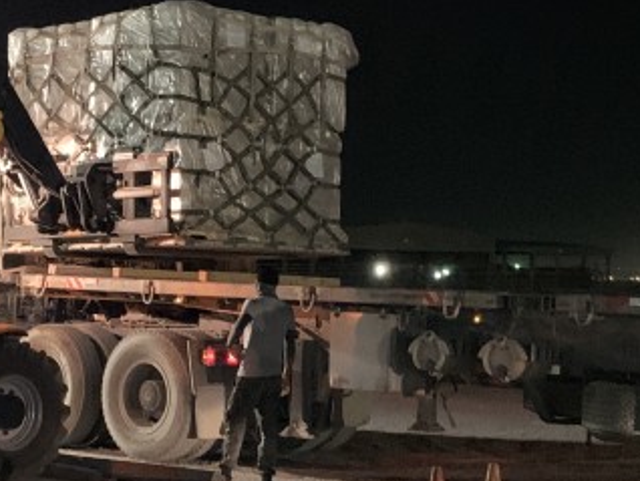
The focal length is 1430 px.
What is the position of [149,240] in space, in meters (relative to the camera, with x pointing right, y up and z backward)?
(-1.55, 0.00, -12.97)

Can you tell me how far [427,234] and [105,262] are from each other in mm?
48156

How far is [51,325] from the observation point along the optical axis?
14.2 metres

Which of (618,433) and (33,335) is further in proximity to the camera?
(33,335)

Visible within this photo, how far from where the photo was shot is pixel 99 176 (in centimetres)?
1213

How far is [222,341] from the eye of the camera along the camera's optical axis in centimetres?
1318

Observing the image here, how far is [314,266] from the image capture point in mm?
14614

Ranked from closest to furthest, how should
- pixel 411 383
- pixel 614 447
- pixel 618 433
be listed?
pixel 618 433 → pixel 411 383 → pixel 614 447

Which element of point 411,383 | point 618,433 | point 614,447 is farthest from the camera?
point 614,447

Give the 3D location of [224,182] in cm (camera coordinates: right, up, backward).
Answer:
(-86, 52, -1281)

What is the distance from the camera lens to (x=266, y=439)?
11331 millimetres

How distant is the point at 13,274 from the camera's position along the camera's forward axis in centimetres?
1428

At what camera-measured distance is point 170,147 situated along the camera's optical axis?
12.6 metres

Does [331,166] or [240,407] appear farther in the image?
[331,166]

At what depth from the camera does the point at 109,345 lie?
13.9m

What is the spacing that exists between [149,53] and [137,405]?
11.1 feet

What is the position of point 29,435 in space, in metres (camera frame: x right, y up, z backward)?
(-2.27, -1.53, -10.99)

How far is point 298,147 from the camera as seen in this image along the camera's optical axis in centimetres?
1339

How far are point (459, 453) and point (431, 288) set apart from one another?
266 centimetres

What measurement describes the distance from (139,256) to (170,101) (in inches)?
74.5

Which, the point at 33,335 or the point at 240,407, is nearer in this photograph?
the point at 240,407

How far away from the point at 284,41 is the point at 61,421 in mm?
4258

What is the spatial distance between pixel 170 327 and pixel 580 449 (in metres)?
4.69
